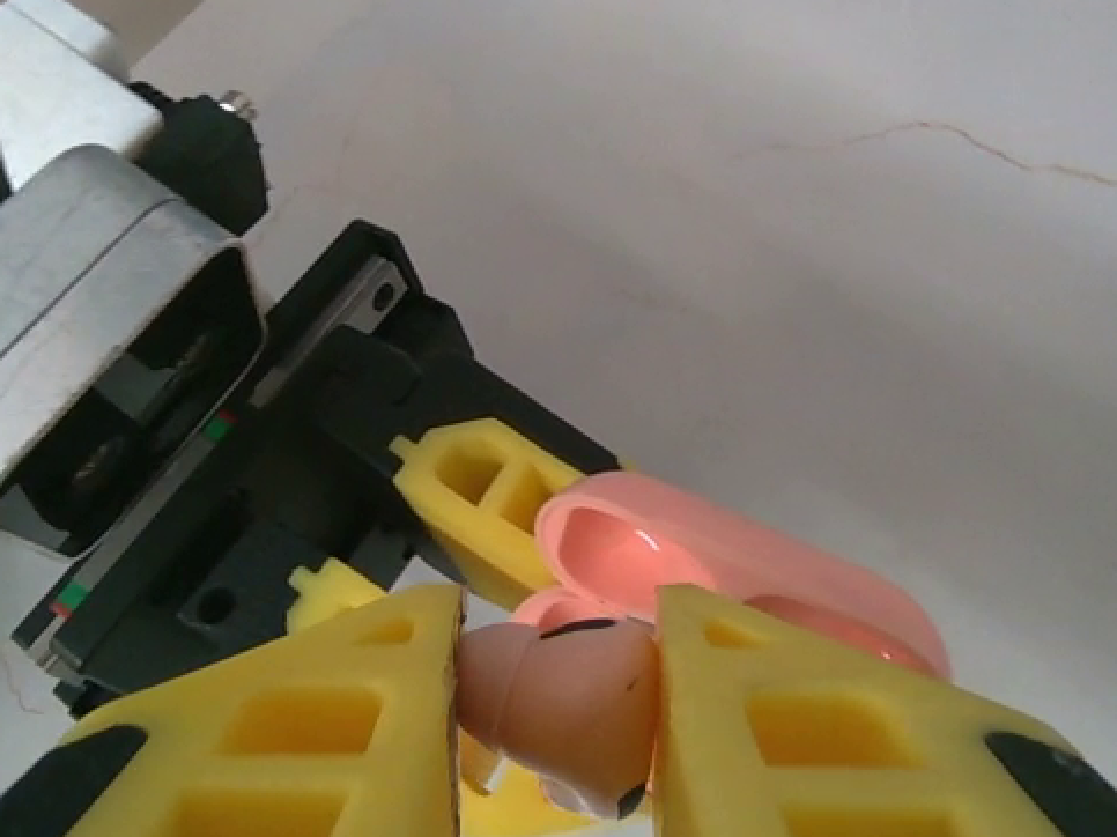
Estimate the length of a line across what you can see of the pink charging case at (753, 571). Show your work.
Actual size ≈ 5.2 cm
Edge pixels: (537, 544), (902, 590)
Size in the image = √((902 - 537)² + (590 - 544)²) = 368 px
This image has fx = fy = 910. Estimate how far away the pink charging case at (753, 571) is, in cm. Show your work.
Depth = focal length · actual size / size in the image = 910 · 5.2 / 368 = 12.9 cm
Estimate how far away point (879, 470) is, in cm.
26.5
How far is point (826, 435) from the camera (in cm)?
27.6
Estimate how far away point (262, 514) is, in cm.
16.0
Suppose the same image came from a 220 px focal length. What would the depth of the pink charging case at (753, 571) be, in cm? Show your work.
Depth = focal length · actual size / size in the image = 220 · 5.2 / 368 = 3.1 cm
